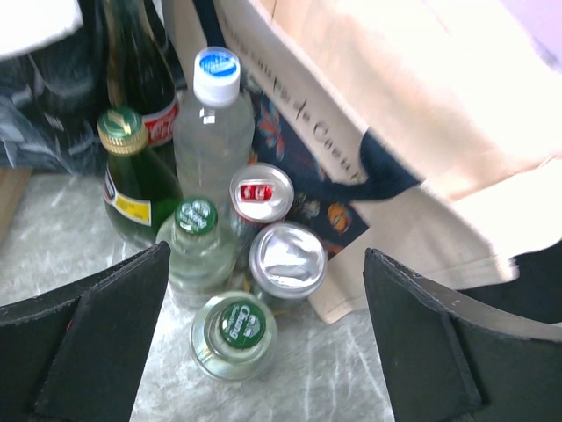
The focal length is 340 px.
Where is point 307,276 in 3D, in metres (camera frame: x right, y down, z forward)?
(0.019, 0.043, 0.236)

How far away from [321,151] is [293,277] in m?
0.098

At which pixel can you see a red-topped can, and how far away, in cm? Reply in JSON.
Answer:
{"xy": [262, 195], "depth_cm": 27.3}

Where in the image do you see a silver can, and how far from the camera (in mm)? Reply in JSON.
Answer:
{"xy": [287, 261], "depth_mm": 239}

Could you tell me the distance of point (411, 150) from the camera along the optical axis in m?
0.334

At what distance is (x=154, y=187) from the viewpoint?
0.265 metres

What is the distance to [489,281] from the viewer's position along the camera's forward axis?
0.535 ft

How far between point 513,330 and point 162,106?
27.0 cm

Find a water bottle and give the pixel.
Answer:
(213, 114)

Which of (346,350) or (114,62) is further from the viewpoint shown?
(346,350)

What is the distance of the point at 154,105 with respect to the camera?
26.6 centimetres

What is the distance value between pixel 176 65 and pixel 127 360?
0.957ft

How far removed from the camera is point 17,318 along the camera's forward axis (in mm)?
70

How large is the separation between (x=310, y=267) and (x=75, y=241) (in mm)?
262

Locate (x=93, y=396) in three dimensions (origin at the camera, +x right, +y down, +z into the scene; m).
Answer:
(-0.050, 0.049, 0.091)

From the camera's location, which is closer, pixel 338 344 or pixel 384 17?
pixel 384 17

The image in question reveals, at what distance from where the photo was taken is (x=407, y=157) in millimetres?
342

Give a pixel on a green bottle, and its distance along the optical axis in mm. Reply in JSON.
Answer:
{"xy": [127, 176], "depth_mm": 242}

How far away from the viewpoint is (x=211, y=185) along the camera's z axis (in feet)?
0.984

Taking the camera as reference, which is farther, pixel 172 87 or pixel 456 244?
pixel 172 87

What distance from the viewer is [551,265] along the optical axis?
44.1 centimetres
